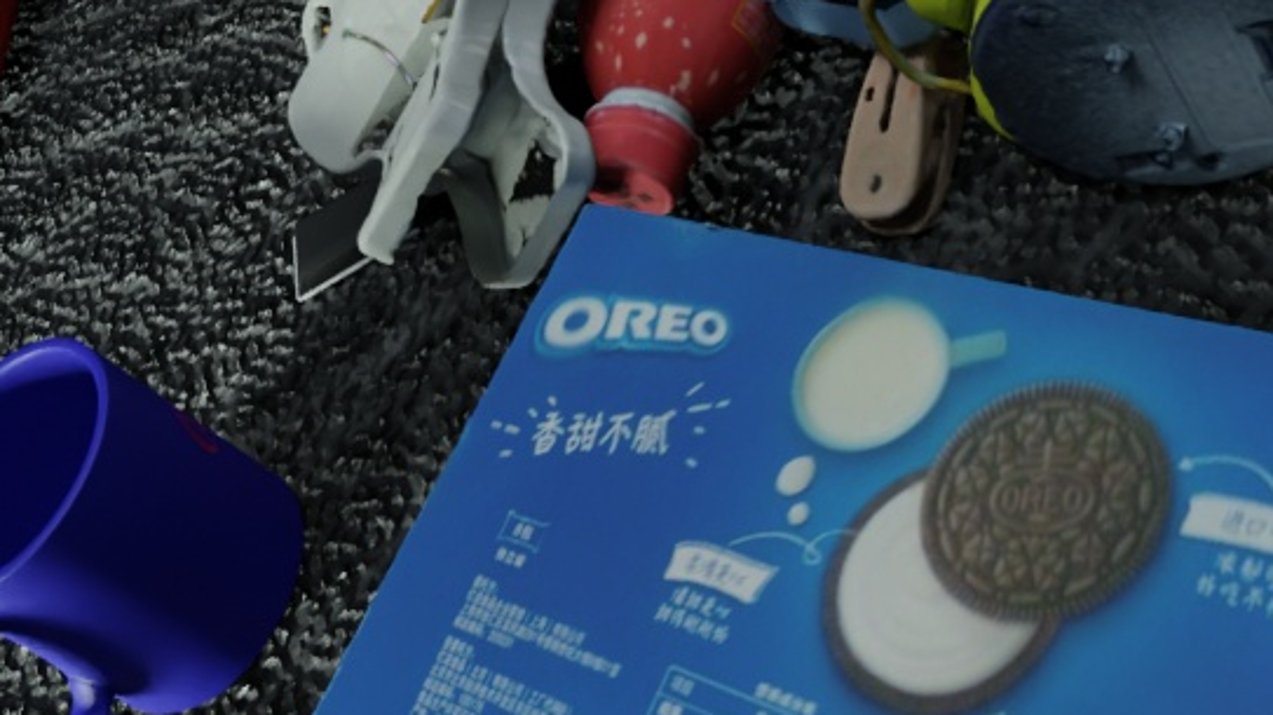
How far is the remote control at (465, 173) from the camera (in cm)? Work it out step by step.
Edges: (298, 298), (551, 91)
Real size across the line of sight ≈ 10.3 cm
Apparent size = √((551 − 298)² + (298 − 91)²) = 327 px
Focal length ≈ 2150 px
Depth = focal length × real size / apparent size = 2150 × 10.3 / 327 = 67.7 cm
